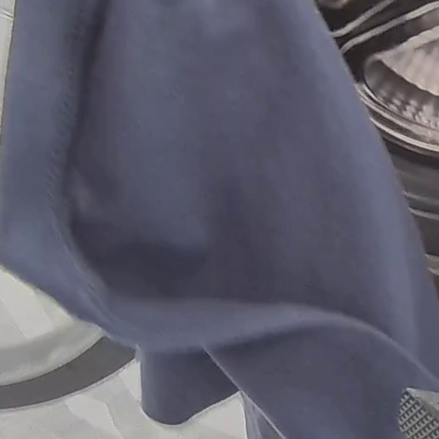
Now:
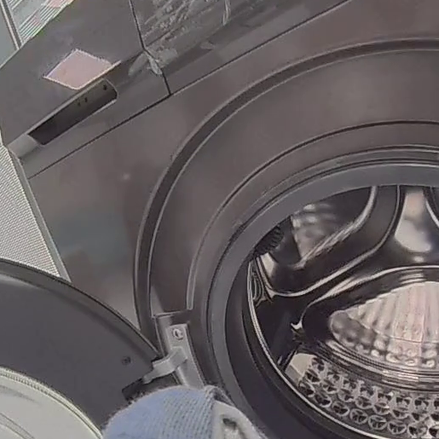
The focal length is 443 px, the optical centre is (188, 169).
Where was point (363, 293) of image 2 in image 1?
[405, 32]
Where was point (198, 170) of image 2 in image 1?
out of view
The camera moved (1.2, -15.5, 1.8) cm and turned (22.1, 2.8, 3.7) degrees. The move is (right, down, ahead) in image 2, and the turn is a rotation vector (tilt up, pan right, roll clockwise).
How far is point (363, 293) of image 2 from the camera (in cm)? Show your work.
Match in image 1: (405, 32)
Lens distortion: too large to triangulate
Depth by eye ≈ 59.2 cm
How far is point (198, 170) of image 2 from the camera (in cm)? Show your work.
Match in image 1: out of view, so can't triangulate
Depth by eye ≈ 34.0 cm
